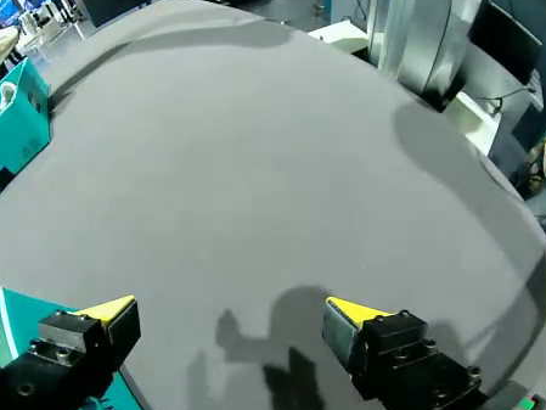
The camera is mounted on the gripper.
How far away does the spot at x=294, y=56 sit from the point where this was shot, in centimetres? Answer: Around 44.6 cm
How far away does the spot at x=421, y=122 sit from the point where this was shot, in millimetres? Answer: Around 360 mm
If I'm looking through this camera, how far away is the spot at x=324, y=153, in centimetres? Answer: Around 33.4 cm
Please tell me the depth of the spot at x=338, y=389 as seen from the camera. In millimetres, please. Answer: Around 205 mm
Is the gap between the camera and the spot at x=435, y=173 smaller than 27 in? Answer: Yes
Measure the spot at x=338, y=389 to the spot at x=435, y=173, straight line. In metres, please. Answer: Around 0.304 m
